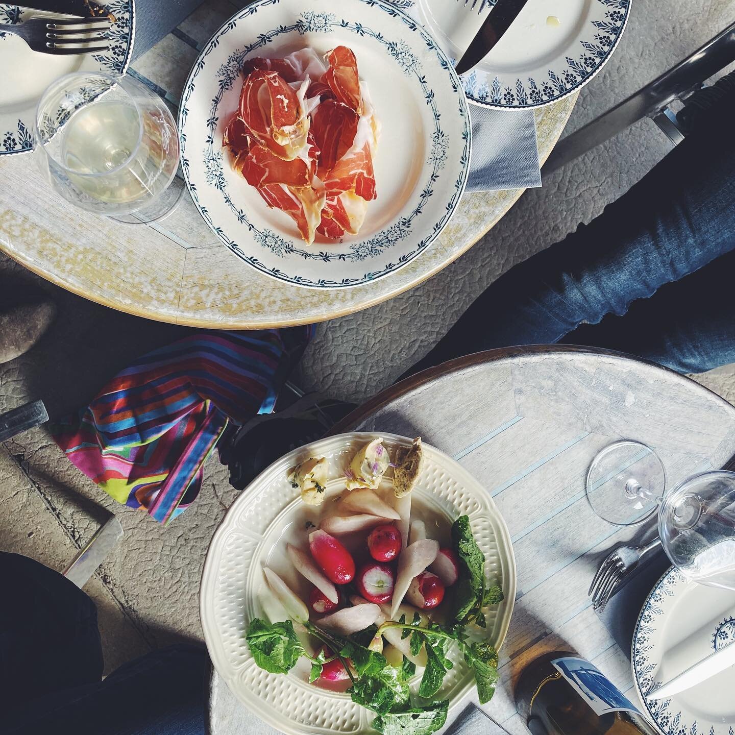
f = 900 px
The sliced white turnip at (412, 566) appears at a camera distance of 66 cm.
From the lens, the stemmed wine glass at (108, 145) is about 65 cm away.
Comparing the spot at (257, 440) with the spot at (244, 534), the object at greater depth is the spot at (257, 440).
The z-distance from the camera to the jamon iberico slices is 64 cm.
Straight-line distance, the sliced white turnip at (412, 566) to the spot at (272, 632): 11 cm.
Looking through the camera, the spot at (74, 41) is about 61 cm away.
